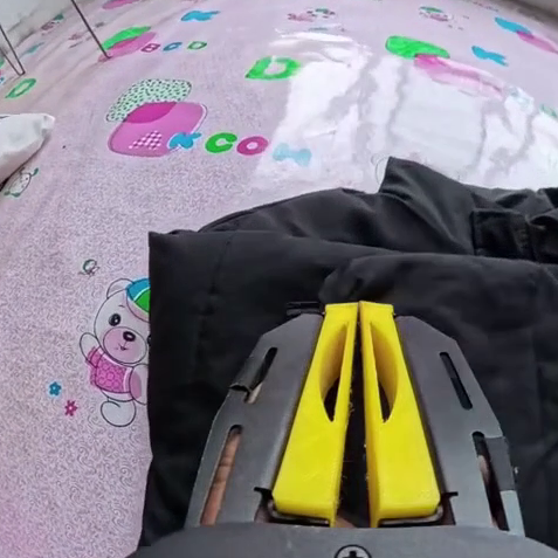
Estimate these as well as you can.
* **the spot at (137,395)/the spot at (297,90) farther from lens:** the spot at (297,90)
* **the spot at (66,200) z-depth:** 0.362 m
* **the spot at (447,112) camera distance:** 0.391 m
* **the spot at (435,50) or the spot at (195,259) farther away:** the spot at (435,50)
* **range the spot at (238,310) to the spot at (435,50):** 0.626 m
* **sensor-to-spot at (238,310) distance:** 0.195 m
